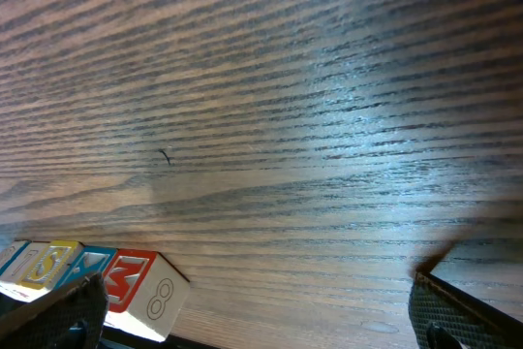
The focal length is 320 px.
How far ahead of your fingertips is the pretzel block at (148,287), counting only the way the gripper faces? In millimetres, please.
Looks like 36mm.
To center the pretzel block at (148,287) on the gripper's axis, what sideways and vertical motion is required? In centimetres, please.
You'd move 4.9cm to the left and 3.6cm down.
